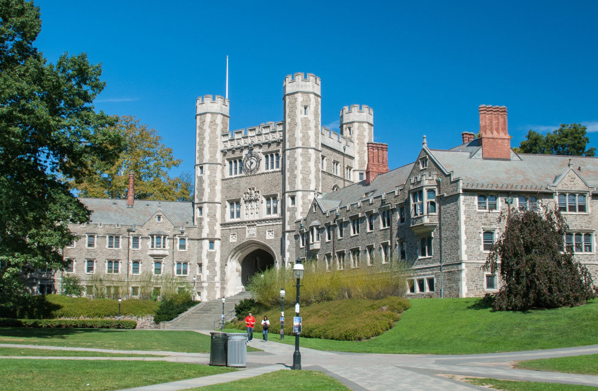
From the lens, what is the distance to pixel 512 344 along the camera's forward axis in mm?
26809

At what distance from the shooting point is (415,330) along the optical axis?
32.0m

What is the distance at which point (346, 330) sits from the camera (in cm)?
3392

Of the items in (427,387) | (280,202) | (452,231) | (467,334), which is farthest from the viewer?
(280,202)

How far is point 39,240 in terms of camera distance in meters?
29.3

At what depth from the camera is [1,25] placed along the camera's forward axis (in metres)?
30.0

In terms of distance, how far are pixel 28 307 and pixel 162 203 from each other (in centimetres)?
2059

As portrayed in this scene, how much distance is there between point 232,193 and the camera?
6750cm

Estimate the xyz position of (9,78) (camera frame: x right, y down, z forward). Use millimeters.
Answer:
(-12289, -4952, 27396)

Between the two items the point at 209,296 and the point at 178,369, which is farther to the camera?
the point at 209,296

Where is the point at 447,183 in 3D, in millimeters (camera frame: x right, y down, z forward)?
(9199, -756, 40936)

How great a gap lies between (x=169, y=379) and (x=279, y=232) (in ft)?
162

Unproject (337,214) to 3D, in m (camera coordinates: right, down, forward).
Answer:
(3.11, 1.59, 53.80)

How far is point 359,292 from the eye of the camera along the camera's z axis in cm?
4212

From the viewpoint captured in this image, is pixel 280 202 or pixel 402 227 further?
pixel 280 202

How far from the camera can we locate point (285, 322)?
1680 inches

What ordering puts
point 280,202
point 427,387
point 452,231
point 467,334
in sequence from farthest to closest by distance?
point 280,202 → point 452,231 → point 467,334 → point 427,387

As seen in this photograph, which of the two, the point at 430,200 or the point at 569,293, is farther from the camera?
the point at 430,200

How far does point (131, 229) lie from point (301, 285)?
27390mm

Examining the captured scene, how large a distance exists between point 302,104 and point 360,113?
451 inches

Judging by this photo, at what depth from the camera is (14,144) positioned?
2777cm

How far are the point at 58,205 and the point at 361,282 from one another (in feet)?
65.5

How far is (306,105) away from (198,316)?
73.4 feet
